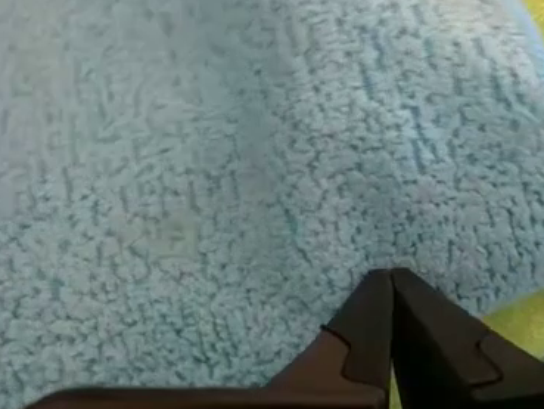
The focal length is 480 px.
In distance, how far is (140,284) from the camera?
0.353ft

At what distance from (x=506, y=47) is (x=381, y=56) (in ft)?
0.099

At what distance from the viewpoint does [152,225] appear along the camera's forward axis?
4.37 inches

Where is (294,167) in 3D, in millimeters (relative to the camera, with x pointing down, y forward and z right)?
(-8, 109, 5)

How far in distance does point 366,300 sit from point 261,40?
68 millimetres

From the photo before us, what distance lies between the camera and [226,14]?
0.121 metres

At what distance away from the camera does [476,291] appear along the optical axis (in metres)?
0.099

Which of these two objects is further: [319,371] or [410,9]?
[410,9]

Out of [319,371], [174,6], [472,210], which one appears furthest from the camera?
[174,6]

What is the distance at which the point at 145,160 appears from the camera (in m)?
0.115

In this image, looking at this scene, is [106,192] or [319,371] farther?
[106,192]

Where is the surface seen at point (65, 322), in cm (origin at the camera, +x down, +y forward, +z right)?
(2.5, 10.6, -4.2)

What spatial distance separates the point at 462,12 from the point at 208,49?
63 millimetres

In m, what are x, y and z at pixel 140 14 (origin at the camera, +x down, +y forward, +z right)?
(-0.048, 0.127, -0.033)

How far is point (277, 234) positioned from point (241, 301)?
17 millimetres

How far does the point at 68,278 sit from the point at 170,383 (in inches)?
1.23

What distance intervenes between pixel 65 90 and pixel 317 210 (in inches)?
2.65

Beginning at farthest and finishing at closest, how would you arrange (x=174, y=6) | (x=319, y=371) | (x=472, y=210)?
(x=174, y=6), (x=472, y=210), (x=319, y=371)

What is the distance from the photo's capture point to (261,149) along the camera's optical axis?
0.112 m

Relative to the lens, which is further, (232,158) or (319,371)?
(232,158)

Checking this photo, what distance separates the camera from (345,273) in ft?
0.337

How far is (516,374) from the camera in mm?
56

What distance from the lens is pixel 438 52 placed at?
4.26 inches
